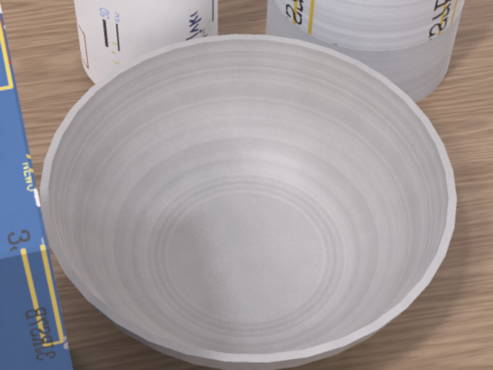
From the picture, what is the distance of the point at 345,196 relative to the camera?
454 millimetres

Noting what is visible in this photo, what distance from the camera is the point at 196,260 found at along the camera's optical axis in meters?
0.441

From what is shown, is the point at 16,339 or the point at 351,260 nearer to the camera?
the point at 16,339

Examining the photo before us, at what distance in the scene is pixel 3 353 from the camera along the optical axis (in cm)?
26.2

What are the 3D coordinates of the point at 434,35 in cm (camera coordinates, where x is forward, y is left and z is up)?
(47.2, -8.1, 6.4)

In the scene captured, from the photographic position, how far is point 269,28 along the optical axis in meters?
0.505

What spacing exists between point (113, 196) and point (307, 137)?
0.281ft

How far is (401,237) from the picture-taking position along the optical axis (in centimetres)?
42.6

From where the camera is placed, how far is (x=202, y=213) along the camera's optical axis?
456 mm

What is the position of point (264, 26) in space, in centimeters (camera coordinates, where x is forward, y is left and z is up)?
(53.1, -0.9, 7.6)

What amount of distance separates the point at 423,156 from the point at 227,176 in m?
0.087

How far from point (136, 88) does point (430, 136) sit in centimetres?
11.9

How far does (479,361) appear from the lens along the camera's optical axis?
42.1 cm

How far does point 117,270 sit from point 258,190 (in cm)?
7.4

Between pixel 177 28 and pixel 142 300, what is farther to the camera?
pixel 177 28

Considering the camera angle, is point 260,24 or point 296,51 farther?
point 260,24

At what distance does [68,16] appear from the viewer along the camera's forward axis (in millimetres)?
532

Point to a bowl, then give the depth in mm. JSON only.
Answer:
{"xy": [248, 200], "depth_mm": 460}
